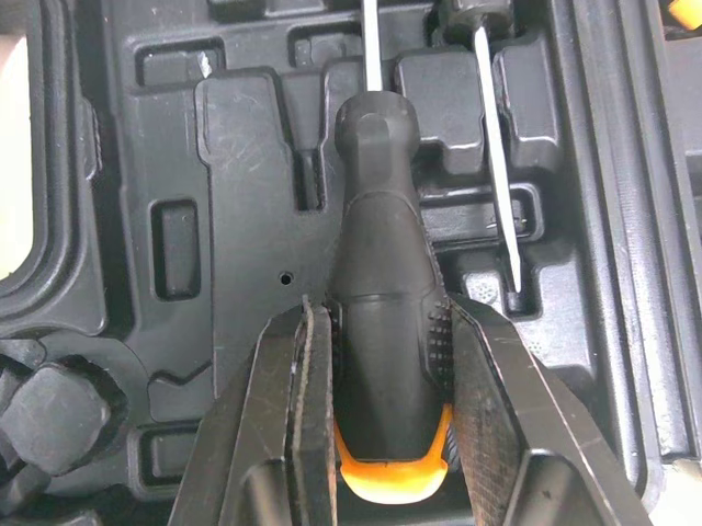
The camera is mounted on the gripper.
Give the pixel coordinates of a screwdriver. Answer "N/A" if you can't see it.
[380, 185]

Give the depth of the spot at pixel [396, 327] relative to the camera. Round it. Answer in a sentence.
It's about 8 centimetres away.

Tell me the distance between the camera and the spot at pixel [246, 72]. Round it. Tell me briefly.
Close to 12 centimetres.

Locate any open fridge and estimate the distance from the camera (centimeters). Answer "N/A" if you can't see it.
N/A

